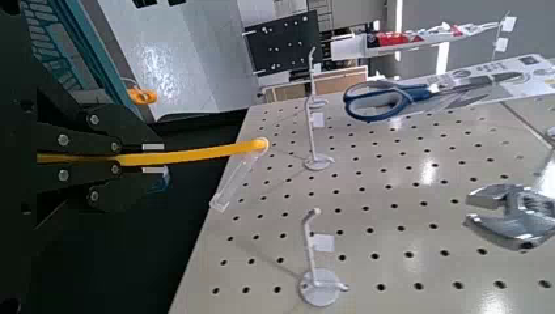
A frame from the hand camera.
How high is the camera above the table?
232 mm.
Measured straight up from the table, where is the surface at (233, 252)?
0 mm.
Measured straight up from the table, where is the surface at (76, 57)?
183 mm.
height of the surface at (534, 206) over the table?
88 mm.
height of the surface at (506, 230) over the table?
87 mm.
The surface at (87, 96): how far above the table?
143 mm.
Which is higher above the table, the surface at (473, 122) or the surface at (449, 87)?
The surface at (449, 87).
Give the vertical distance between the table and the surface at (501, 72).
89 mm.
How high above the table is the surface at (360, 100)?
88 mm.
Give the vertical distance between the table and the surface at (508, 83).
87 mm.
